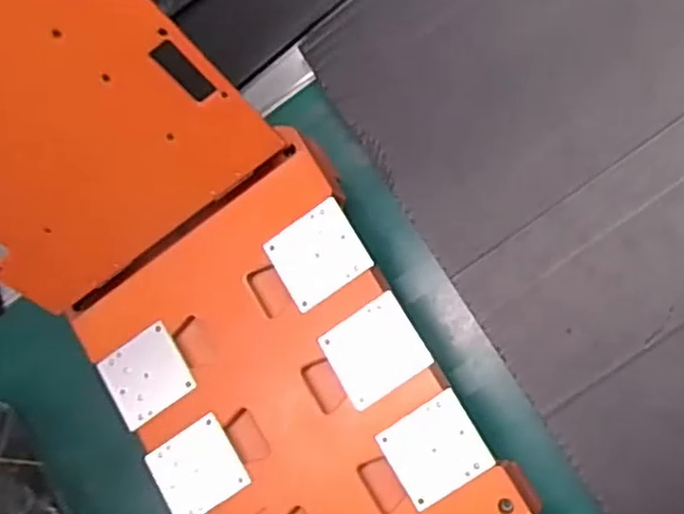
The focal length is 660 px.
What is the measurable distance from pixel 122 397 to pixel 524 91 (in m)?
0.277

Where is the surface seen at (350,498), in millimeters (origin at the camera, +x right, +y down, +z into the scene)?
(5, 125, 344)

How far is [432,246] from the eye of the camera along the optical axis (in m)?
0.372

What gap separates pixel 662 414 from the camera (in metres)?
0.312

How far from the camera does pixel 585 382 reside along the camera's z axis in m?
0.328

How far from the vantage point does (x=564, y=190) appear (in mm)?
346

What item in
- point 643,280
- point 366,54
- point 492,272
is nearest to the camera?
point 643,280

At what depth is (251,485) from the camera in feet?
1.198

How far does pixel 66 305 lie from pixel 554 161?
280 millimetres

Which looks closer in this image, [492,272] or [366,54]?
[492,272]

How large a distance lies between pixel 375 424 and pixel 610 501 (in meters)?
0.129

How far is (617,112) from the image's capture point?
0.341 m

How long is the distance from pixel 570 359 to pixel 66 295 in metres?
0.276

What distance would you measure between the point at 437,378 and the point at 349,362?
0.158ft

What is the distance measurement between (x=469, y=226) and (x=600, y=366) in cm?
10.5

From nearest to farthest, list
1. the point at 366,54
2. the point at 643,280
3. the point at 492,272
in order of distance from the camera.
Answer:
the point at 643,280 → the point at 492,272 → the point at 366,54

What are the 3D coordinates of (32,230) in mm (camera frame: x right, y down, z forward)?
(-148, -11, 378)

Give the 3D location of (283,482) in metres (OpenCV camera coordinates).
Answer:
(-0.029, 0.119, 0.360)

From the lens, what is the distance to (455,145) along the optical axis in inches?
14.70

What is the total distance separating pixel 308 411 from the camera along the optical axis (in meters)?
0.359

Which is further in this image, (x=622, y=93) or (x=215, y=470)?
(x=215, y=470)

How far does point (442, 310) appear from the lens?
36.7 centimetres

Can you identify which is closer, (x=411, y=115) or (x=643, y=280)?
(x=643, y=280)
